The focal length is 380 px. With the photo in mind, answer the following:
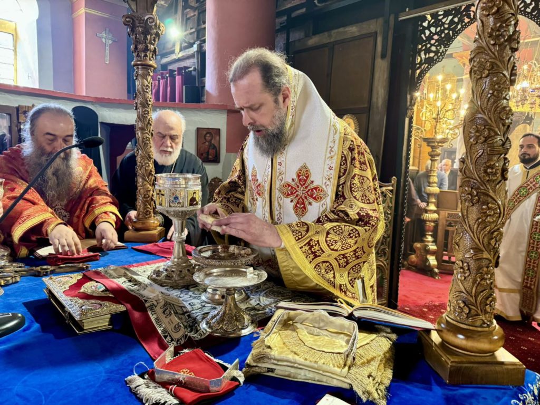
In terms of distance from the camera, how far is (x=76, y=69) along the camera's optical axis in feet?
28.9

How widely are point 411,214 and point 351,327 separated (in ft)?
19.6

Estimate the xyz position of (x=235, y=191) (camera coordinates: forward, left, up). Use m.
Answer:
(2.48, 0.23, 0.07)

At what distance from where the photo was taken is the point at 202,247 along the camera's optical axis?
6.11 ft

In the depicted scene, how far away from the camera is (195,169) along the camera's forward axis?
449 cm

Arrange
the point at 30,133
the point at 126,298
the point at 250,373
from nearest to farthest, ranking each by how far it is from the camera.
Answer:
the point at 250,373, the point at 126,298, the point at 30,133

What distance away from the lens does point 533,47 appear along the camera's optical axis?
21.2 feet

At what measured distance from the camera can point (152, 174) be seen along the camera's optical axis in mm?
3227

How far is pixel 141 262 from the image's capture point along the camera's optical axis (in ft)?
7.99

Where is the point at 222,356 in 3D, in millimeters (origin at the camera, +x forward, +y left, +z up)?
(1264, 159, -517)

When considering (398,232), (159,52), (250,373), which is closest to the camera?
(250,373)

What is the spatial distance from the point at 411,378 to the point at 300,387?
355 millimetres

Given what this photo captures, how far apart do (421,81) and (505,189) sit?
4086 mm

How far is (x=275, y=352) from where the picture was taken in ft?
3.74

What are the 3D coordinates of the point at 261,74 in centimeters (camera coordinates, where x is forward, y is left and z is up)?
(202, 5, 69)

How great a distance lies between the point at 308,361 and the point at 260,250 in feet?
3.62

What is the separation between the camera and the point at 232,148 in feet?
15.9

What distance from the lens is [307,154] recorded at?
2.12m

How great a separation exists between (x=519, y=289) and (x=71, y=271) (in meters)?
4.57

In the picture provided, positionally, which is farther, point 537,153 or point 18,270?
point 537,153

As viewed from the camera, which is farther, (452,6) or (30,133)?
(452,6)

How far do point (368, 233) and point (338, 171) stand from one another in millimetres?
388

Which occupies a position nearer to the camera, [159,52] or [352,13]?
[352,13]
